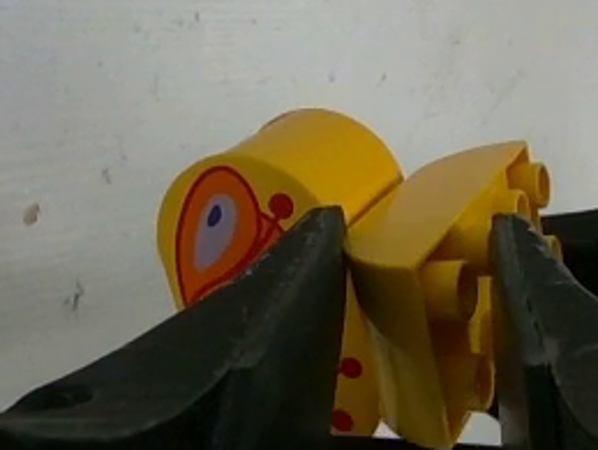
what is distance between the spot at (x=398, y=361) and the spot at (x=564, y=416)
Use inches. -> 3.0 inches.
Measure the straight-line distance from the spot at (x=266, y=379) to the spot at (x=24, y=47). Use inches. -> 7.0 inches.
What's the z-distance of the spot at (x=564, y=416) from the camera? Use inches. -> 2.6 inches.
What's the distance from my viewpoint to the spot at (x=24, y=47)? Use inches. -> 9.5 inches.
